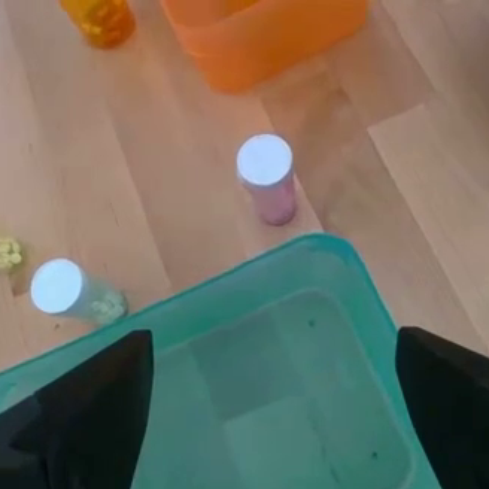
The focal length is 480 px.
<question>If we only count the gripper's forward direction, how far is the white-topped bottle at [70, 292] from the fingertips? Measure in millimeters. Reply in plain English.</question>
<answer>The forward distance from the fingertips along the gripper's axis to the white-topped bottle at [70, 292] is 109 millimeters.</answer>
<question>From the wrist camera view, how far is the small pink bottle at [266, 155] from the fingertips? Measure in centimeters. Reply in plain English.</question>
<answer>Distance from the claw tips to the small pink bottle at [266, 155] is estimated at 13.6 centimeters.</answer>
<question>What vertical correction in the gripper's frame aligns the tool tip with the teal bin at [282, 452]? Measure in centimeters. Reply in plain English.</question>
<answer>The up/down offset of the teal bin at [282, 452] from the tool axis, in the gripper's frame, is 12.0 centimeters down.</answer>
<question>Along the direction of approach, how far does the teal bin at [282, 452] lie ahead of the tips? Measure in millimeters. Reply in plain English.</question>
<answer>Along the tool axis, the teal bin at [282, 452] sits beyond the tool tip by 103 millimeters.</answer>
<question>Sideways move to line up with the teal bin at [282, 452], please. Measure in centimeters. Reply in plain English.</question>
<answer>Centering the tool tip on the teal bin at [282, 452] calls for a sideways translation of 1.5 centimeters right.</answer>
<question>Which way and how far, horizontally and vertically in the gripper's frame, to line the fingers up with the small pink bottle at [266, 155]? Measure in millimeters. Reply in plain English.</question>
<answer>In the gripper frame, pointing the fingers straight at the small pink bottle at [266, 155] calls for a shift of 5 millimeters right and 26 millimeters up.</answer>
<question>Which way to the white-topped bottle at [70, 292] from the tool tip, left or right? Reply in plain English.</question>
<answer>From the hand's current position, the white-topped bottle at [70, 292] is to the left.</answer>
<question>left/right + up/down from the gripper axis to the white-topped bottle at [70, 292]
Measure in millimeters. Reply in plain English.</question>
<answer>The sideways and vertical offset from the gripper's axis to the white-topped bottle at [70, 292] is 86 millimeters left and 33 millimeters down.</answer>
